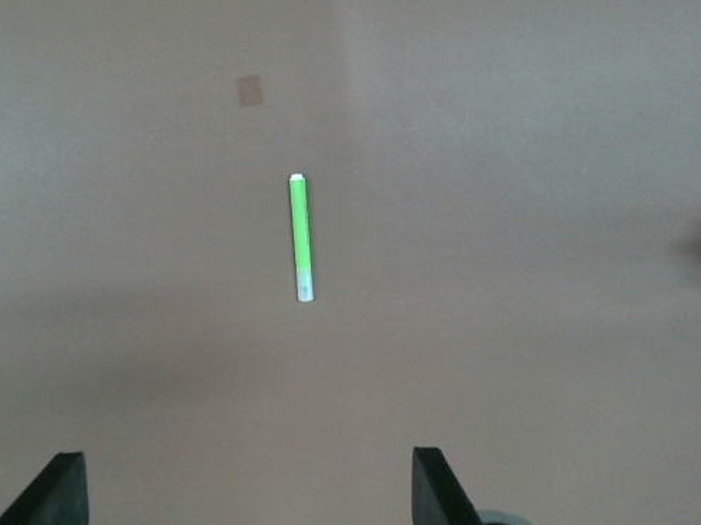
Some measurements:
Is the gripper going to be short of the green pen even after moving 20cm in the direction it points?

yes

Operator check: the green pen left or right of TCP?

To bring the tool in line with the green pen, nudge it right.

